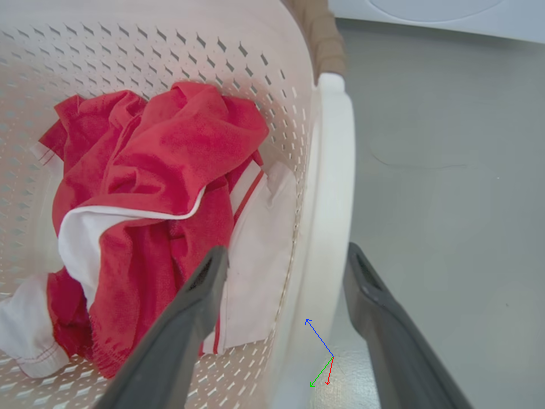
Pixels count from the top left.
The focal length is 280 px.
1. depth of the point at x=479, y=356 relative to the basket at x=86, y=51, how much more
3.4 centimeters.
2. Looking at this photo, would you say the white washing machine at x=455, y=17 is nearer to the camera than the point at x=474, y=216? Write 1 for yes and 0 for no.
1
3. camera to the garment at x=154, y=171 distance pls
15.6 centimeters.
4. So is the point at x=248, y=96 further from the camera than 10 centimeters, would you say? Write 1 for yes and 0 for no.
1
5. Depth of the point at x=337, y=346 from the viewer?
22.1 centimeters.
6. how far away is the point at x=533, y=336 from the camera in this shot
20.1 centimeters.
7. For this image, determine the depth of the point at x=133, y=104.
20.0 centimeters.
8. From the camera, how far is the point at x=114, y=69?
18.4 centimeters.
